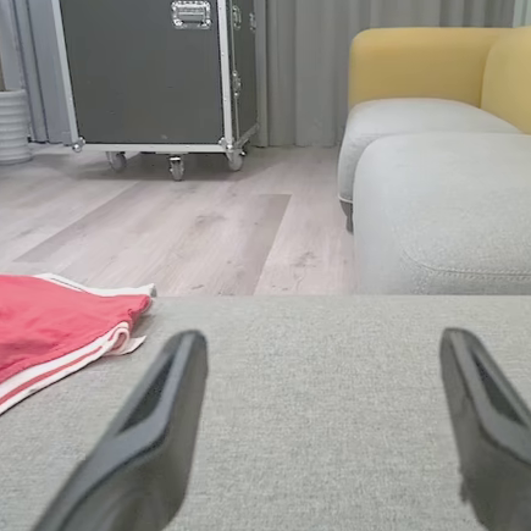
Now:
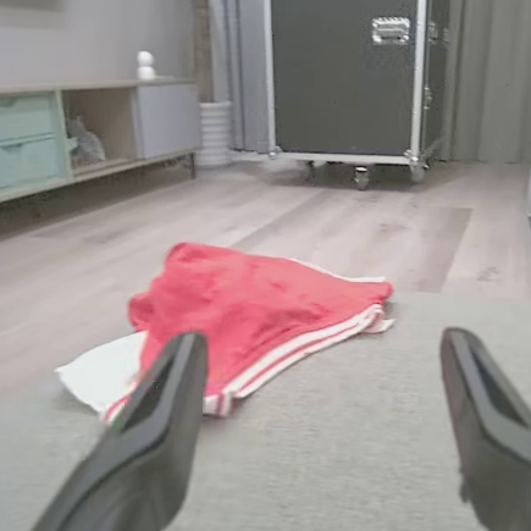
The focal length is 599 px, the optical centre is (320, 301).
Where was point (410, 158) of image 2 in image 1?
[225, 145]
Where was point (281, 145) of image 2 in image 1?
[84, 137]
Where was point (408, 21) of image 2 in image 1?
[208, 5]
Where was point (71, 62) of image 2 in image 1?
out of view
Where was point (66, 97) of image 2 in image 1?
out of view
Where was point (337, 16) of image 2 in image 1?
out of view
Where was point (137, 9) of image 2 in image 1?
out of view
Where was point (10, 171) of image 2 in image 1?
out of view
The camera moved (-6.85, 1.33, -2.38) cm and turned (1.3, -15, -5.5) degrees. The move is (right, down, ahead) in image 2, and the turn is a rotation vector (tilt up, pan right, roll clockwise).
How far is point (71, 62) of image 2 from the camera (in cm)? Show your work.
Same point in image 1: out of view, so can't triangulate
Estimated depth ~ 269.9 cm
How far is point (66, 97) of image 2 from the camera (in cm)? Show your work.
Same point in image 1: out of view, so can't triangulate
Estimated depth ~ 269.0 cm
